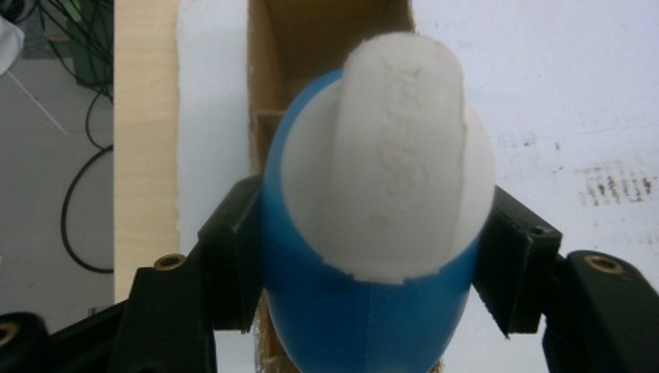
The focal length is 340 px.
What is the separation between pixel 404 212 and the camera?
0.219 ft

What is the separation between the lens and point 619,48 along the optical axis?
1.186ft

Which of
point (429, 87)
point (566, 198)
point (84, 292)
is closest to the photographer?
point (429, 87)

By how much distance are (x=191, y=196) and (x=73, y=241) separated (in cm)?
96.7

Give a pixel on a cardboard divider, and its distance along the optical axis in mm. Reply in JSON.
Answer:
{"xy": [268, 117], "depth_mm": 191}

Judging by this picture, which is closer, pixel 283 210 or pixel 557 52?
pixel 283 210

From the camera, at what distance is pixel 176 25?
1.282 ft

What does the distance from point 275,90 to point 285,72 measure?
0.221 feet

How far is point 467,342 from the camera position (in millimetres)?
325

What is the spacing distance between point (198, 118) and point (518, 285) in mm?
368

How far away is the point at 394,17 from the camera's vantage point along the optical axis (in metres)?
0.232

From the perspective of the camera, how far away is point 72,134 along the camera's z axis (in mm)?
1103

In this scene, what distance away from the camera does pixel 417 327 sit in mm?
81

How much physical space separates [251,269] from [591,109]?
41.3 centimetres

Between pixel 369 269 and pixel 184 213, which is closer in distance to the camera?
pixel 369 269

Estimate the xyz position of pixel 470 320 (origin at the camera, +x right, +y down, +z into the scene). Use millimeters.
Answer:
(137, 131, 327)

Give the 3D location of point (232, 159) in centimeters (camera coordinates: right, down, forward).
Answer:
(-10.6, -3.0, 36.6)

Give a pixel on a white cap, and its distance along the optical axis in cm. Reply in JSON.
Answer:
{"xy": [404, 156], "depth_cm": 6.5}

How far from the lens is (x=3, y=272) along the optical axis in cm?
105.2
